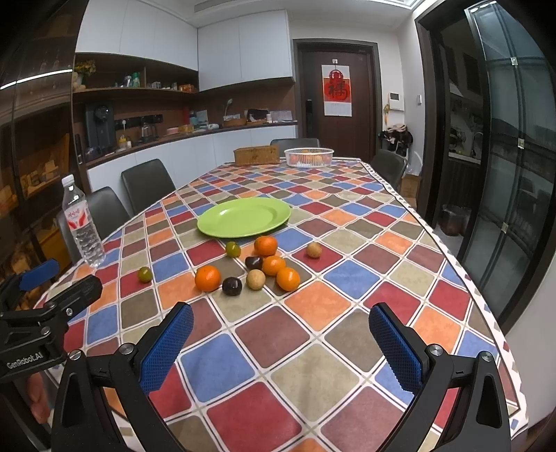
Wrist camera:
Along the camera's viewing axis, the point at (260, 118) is 6.8 feet out.
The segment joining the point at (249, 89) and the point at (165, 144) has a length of 4.2 feet.
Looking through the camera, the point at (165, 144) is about 4.4 feet away.
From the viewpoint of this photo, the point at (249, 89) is 6.5 feet away.
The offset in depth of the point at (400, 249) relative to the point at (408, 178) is -4.6 feet.
